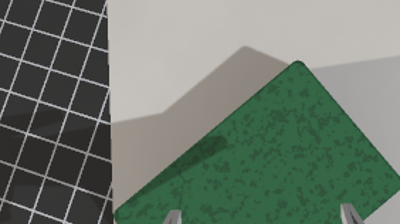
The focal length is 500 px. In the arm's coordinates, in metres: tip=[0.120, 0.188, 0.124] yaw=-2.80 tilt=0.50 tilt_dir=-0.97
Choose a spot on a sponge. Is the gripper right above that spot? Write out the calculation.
Sponge: pixel (260, 197)
Going straight down, the gripper lands at: (281, 189)
Offset right in the image ~ -0.009 m
Offset up in the image ~ -0.003 m
Image right, in the arm's axes = (cos(yaw), sin(yaw)) = (cos(-2.80), sin(-2.80)) = (-0.942, -0.335)
Image up, in the arm's axes = (-sin(yaw), cos(yaw)) = (0.335, -0.942)
Move = offset right * image right + offset up * image up = -0.009 * (-0.942, -0.335) + (-0.003) * (0.335, -0.942) = (0.007, 0.006) m
Target = tip + move = (0.120, 0.188) + (0.007, 0.006) = (0.127, 0.194) m
Distance to move = sqrt(0.007**2 + 0.006**2) = 0.009 m
Lined up (within 0.02 m)? 0.009 < 0.02, so yes
